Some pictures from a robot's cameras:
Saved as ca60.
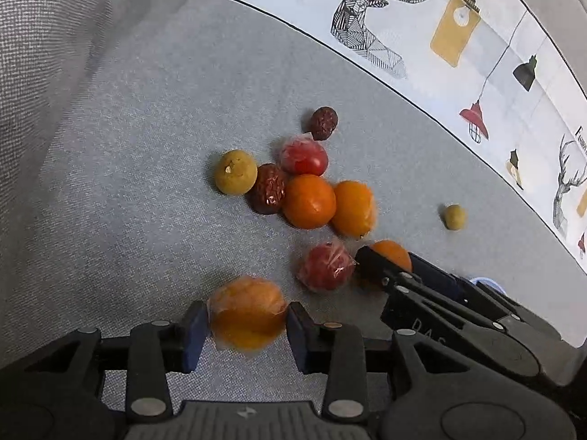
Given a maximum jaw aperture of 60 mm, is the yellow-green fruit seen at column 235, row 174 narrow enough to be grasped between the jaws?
Yes.

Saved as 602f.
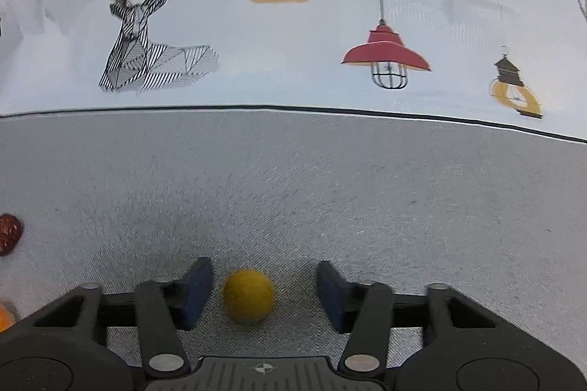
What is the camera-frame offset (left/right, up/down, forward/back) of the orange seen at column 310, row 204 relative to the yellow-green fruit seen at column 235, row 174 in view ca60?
47 mm to the right, 17 mm down, 12 mm forward.

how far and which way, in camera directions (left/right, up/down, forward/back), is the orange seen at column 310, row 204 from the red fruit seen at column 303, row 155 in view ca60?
2 mm to the right, 35 mm down, 14 mm back.

